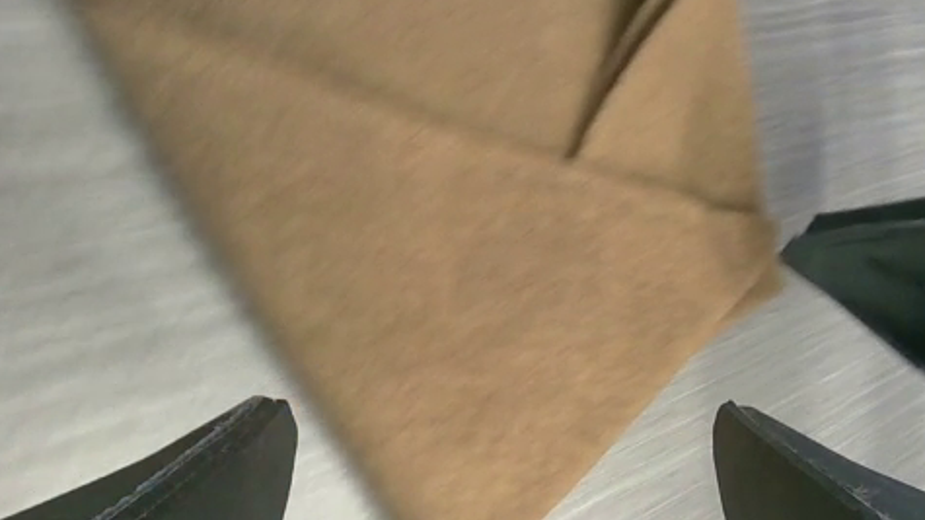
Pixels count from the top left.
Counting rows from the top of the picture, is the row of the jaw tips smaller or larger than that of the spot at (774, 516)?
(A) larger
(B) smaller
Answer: (B)
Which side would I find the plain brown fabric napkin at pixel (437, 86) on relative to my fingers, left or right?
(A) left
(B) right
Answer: (A)
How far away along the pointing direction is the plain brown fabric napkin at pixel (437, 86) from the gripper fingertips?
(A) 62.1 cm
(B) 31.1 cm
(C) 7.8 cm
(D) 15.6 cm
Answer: (D)
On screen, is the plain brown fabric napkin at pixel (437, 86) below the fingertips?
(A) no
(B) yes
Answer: (A)
